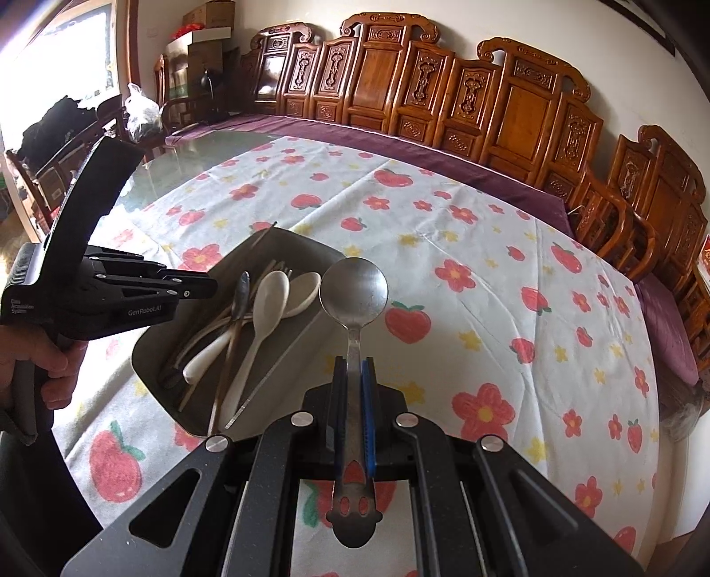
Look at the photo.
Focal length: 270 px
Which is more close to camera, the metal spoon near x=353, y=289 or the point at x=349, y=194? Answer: the metal spoon near x=353, y=289
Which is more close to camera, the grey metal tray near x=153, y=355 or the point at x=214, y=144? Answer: the grey metal tray near x=153, y=355
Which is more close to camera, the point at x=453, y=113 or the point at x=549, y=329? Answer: the point at x=549, y=329
